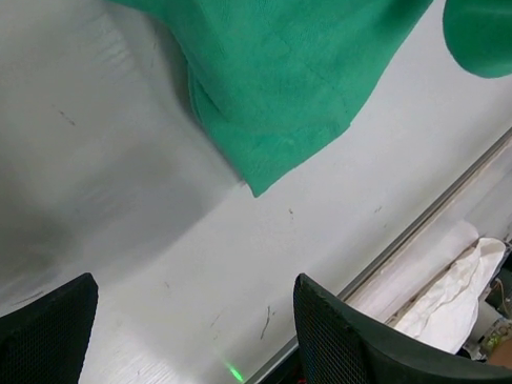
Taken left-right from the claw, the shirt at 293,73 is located 3 cm to the right.
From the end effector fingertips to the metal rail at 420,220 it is 34 cm.
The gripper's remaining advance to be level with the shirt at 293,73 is 5 cm.
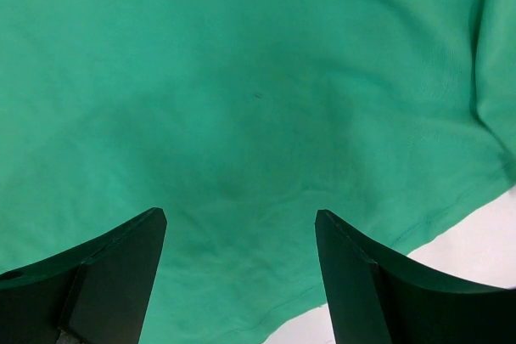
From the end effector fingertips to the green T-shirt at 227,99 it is 7 cm.
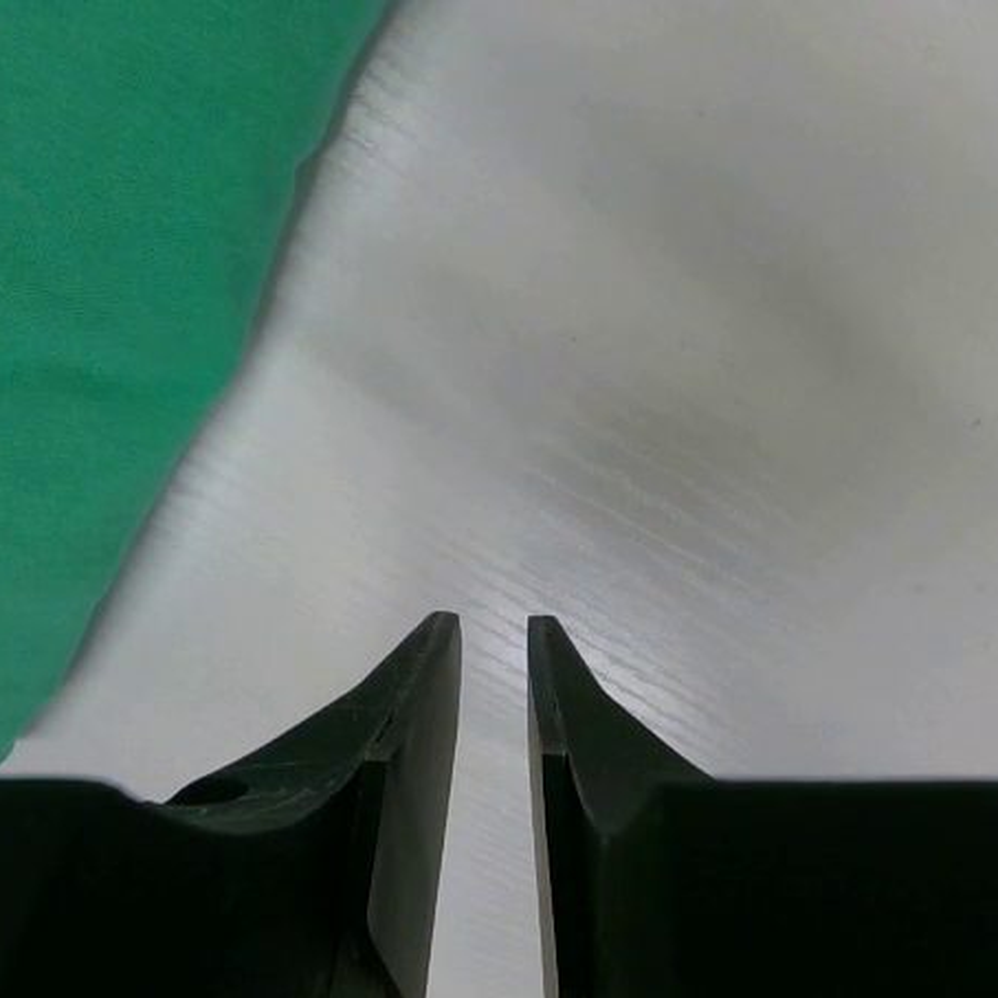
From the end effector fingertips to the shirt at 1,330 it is 10 cm.
